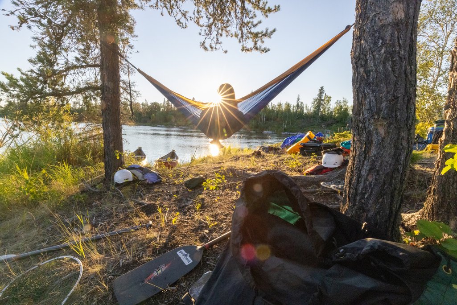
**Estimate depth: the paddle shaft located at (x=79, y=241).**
1.77m

